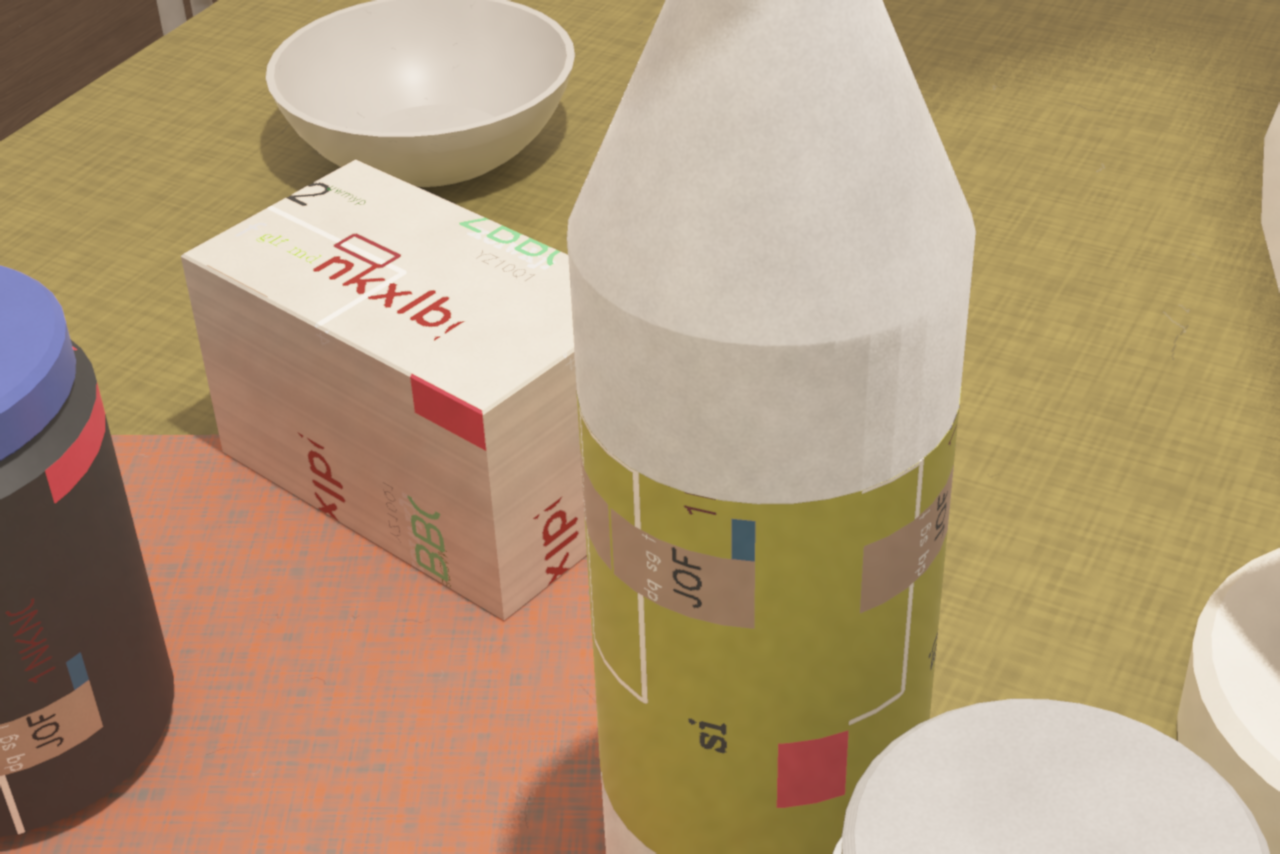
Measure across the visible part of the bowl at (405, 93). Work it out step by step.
Real size ≈ 11.0 cm
Endpoints: (271, 93), (563, 93)
Apparent size = 563 - 271 = 292 px
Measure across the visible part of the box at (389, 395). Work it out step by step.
Real size ≈ 10.3 cm
Endpoints: (321, 510), (493, 222)
Apparent size = √((493 - 321)² + (510 - 222)²) = 335 px
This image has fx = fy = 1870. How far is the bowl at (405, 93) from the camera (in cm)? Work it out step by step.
Distance = focal length × real size / apparent size = 1870 × 11.0 / 292 = 70.4 cm
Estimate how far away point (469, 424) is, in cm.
49.6
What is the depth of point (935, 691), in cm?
51.1
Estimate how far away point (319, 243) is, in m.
0.556
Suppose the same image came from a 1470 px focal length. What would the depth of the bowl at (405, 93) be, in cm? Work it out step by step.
Distance = focal length × real size / apparent size = 1470 × 11.0 / 292 = 55.4 cm
